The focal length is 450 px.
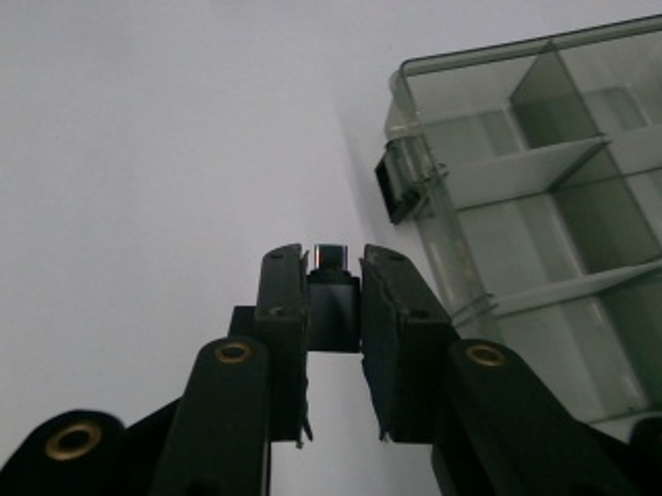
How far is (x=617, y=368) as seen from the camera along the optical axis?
18.6 centimetres

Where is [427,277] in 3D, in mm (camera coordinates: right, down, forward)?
(40, 13, 194)

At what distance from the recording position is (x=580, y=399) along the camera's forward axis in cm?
18.1

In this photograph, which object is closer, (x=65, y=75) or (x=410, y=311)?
(x=410, y=311)

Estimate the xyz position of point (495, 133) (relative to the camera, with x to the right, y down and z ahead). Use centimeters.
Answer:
(7.7, -5.4, 22.0)

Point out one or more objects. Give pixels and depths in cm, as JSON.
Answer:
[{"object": "box", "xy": [574, 187], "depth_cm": 19.5}]

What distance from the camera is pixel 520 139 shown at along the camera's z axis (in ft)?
0.718

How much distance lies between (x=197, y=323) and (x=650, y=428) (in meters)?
0.153

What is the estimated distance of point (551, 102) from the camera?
0.638ft

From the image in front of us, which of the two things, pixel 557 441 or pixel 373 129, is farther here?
pixel 373 129

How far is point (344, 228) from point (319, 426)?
0.082 metres

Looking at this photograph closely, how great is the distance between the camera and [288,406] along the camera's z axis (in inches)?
2.83

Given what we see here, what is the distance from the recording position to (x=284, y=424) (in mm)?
72

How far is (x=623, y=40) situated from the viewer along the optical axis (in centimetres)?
19.7

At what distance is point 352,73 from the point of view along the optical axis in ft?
0.752

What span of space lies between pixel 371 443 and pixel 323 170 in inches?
4.60

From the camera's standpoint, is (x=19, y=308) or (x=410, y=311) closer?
(x=410, y=311)

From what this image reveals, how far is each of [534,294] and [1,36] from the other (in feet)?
0.922
